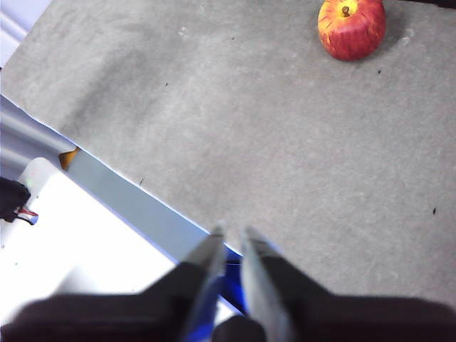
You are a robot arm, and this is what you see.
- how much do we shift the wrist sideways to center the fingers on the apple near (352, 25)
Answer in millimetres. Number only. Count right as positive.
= +122
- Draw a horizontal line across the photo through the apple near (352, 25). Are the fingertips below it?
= yes
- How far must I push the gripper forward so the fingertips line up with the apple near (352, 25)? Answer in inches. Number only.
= 9.7
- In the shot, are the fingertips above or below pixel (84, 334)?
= above
